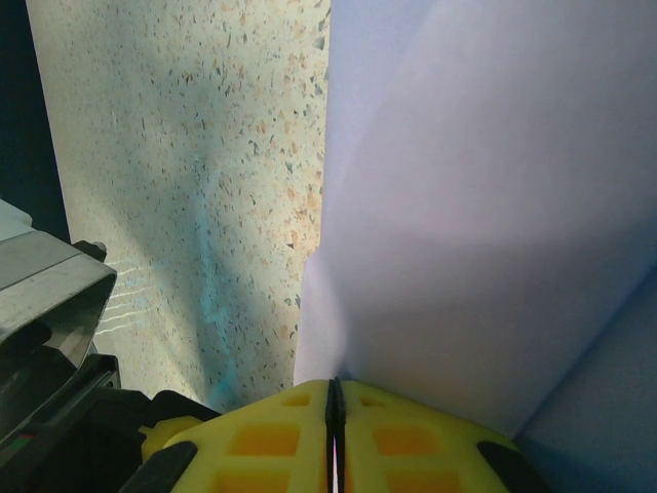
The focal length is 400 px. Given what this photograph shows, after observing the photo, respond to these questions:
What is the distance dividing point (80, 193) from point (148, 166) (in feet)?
0.81

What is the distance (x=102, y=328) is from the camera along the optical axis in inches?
17.49

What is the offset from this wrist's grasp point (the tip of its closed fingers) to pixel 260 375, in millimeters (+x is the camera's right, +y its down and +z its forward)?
(-26, 9, 46)

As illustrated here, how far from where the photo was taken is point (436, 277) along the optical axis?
68mm

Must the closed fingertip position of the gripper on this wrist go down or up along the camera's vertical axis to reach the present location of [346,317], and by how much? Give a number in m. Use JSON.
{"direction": "up", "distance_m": 0.020}

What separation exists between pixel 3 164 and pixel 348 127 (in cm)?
60.5

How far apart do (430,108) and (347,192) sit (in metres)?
0.03

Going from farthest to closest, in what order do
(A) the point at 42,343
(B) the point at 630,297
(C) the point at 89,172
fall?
(C) the point at 89,172 > (A) the point at 42,343 > (B) the point at 630,297

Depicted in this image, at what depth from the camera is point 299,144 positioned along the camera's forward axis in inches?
3.81

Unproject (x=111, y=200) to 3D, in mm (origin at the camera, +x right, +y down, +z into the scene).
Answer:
(-153, -35, 279)

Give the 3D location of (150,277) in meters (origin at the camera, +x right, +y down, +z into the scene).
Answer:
(-0.105, 0.016, 0.234)

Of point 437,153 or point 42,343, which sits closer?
point 437,153

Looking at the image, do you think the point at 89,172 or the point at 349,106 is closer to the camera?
the point at 349,106

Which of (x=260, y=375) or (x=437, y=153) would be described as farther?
(x=260, y=375)

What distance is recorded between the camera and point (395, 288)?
75 millimetres

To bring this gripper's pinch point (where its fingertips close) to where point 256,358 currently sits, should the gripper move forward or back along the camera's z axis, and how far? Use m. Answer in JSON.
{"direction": "forward", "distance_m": 0.047}

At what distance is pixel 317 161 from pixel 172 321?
157 millimetres

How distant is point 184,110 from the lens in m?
0.15

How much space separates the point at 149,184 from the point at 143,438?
12.3 cm

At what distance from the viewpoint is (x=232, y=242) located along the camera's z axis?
5.37 inches

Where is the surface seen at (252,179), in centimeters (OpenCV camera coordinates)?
(-2.3, -2.1, 11.8)

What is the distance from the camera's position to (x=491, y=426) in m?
0.07

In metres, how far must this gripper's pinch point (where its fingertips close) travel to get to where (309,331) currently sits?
0.02

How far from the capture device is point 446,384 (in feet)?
0.23

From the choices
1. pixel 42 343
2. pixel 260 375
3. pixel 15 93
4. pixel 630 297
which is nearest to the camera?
pixel 630 297

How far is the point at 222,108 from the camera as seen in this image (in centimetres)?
12.5

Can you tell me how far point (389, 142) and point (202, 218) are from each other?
102 mm
